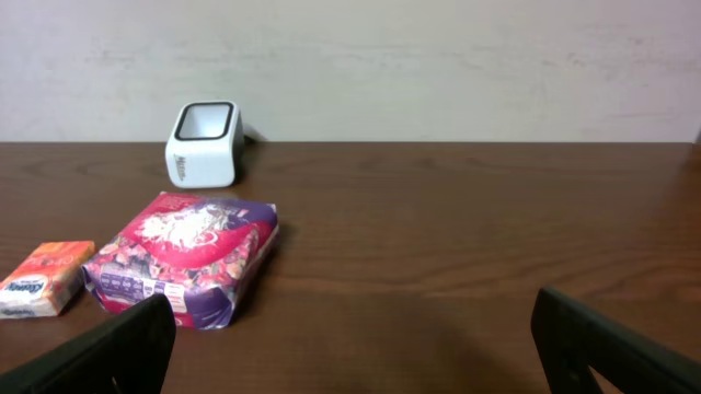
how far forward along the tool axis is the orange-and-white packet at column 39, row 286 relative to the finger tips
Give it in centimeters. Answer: 16.1 centimeters
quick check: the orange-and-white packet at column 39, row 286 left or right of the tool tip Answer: Left
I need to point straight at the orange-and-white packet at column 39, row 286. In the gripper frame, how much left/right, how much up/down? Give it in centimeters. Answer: 25.6 centimeters left, then 11.9 centimeters down
